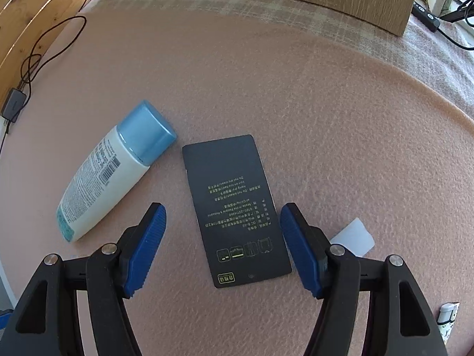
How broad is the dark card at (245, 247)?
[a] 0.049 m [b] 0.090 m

a

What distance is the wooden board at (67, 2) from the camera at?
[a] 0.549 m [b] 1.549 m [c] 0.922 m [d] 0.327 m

d

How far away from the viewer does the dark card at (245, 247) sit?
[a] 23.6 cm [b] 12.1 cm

b

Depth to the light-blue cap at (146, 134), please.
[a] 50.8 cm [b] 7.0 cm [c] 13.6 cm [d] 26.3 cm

c

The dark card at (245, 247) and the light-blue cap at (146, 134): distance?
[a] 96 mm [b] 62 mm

a

